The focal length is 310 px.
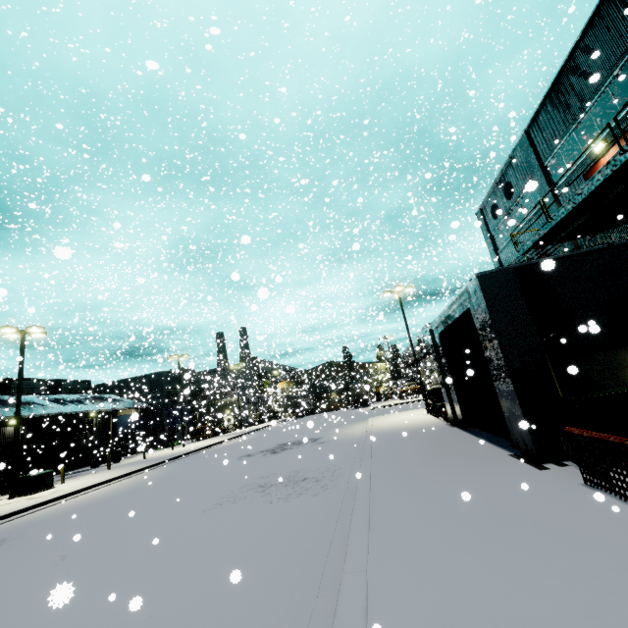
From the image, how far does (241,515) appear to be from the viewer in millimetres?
8461

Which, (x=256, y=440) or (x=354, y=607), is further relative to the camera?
(x=256, y=440)

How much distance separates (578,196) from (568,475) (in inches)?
385

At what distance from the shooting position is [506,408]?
28.3 ft

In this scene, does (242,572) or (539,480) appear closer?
(242,572)

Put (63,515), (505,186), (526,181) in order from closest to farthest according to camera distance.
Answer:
1. (63,515)
2. (526,181)
3. (505,186)

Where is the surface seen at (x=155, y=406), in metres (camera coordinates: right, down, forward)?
(-22.06, 12.91, 43.72)

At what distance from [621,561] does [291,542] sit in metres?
5.08

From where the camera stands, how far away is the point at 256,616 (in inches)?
165

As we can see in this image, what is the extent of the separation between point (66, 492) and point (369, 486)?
1756 cm

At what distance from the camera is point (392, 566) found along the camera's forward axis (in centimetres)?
428

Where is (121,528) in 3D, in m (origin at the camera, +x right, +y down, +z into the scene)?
(-5.71, 6.35, 9.30)

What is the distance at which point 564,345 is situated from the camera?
8.08 meters

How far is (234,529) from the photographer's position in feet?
24.8

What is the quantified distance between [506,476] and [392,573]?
4.38 meters

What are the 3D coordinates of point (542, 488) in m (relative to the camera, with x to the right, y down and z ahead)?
(4.39, 3.35, 6.04)

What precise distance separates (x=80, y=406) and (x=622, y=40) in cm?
4814

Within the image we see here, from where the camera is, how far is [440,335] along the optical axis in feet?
49.6

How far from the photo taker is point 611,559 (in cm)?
364

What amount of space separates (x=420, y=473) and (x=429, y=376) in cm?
5415

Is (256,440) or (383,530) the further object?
(256,440)

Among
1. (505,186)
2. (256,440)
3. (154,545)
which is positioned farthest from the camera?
(256,440)

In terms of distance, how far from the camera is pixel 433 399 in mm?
19391
